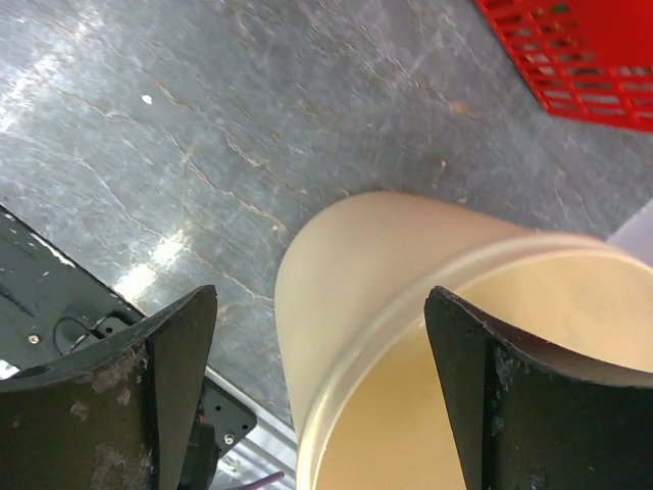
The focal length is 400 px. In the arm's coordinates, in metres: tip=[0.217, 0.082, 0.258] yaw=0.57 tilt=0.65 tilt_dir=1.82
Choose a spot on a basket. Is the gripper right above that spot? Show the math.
Basket: pixel (582, 53)
Where the gripper would land: (258, 197)
Error right in the picture ≈ 0.247 m
Error up in the picture ≈ 0.118 m
Picture right, in the arm's axes = (cos(yaw), sin(yaw)) = (cos(0.57), sin(0.57)) = (0.842, 0.540)
Picture up, in the arm's axes = (-sin(yaw), cos(yaw)) = (-0.540, 0.842)
Move = error right * picture right + error up * picture up = 0.247 * (0.842, 0.540) + 0.118 * (-0.540, 0.842) = (0.144, 0.233) m
Goal = tip + move = (0.217, 0.082) + (0.144, 0.233) = (0.361, 0.315) m
Distance to move = sqrt(0.144^2 + 0.233^2) = 0.274 m
Lined up (within 0.02 m)? 0.274 >= 0.02, so no
